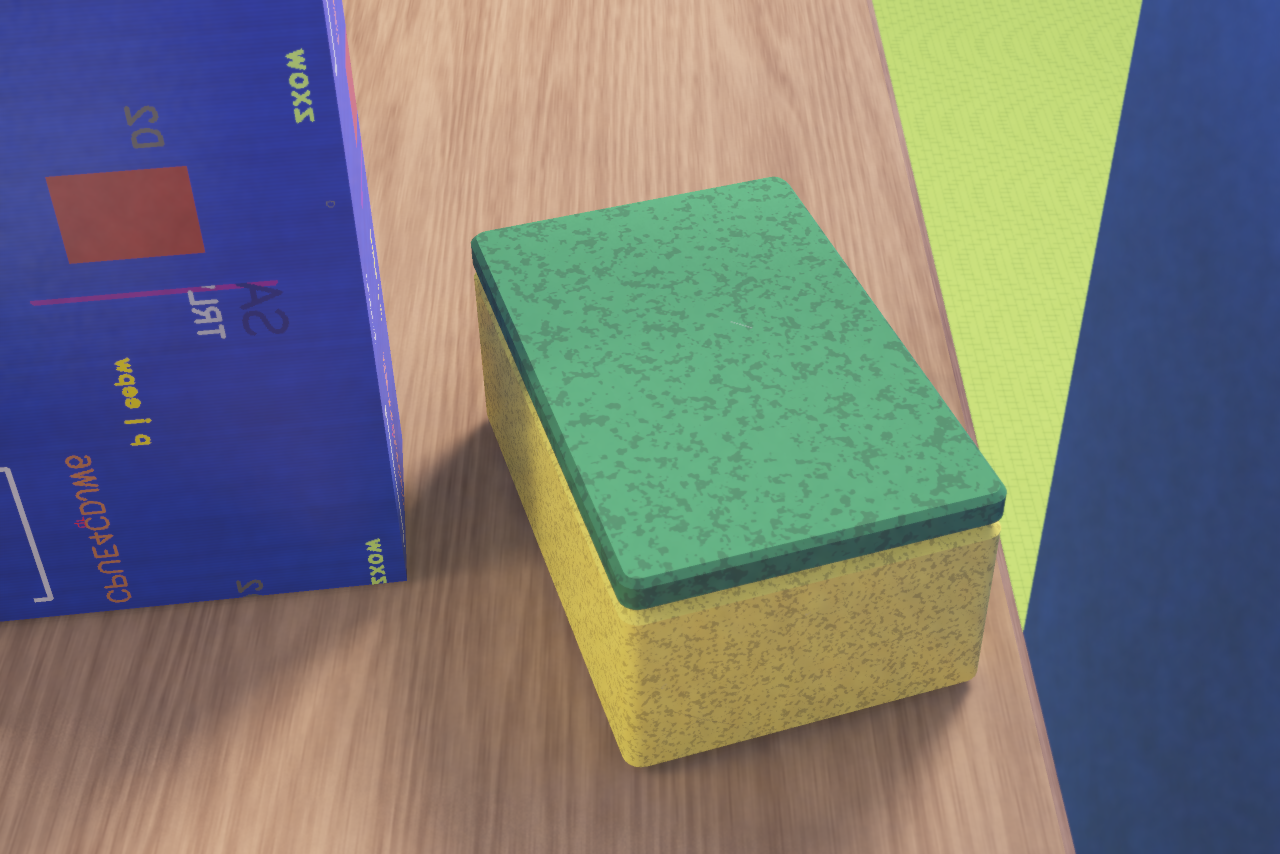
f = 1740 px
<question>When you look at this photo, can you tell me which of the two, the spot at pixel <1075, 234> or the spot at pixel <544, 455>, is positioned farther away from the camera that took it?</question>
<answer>the spot at pixel <1075, 234></answer>
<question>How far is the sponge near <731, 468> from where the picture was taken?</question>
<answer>~247 mm</answer>
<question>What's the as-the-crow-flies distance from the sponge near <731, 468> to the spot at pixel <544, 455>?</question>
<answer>~34 mm</answer>
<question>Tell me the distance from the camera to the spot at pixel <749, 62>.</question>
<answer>~418 mm</answer>
